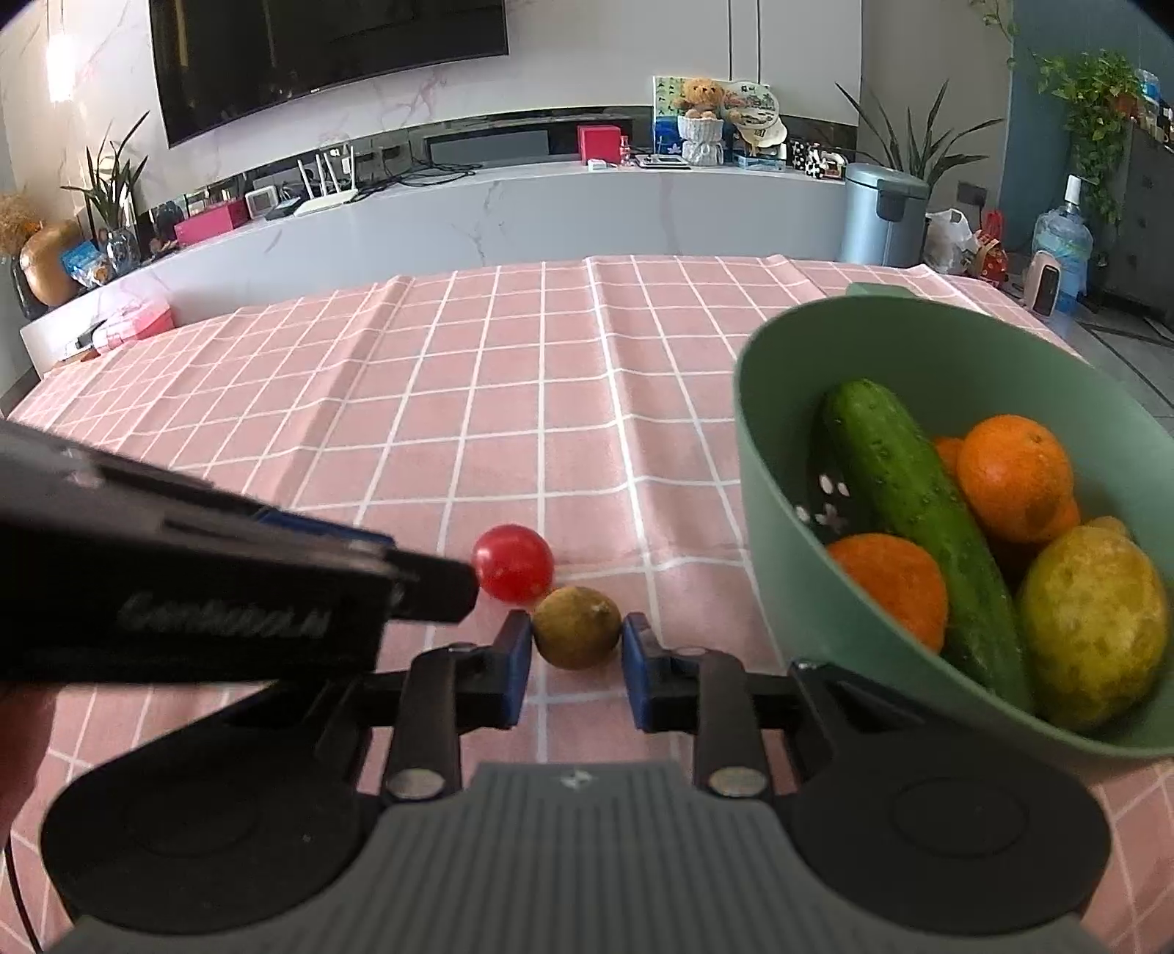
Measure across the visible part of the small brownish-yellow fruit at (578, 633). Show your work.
Actual size ≈ 2.2 cm
Edges: (572, 585), (583, 670)
Size in the image = √((583 − 572)² + (670 − 585)²) = 86 px
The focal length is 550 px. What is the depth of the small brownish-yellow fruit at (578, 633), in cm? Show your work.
Distance = focal length × actual size / size in the image = 550 × 2.2 / 86 = 14.1 cm
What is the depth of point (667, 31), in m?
1.228
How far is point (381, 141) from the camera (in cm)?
142.7
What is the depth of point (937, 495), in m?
0.144
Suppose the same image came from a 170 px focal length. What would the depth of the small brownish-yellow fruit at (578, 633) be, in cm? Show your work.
Distance = focal length × actual size / size in the image = 170 × 2.2 / 86 = 4.3 cm
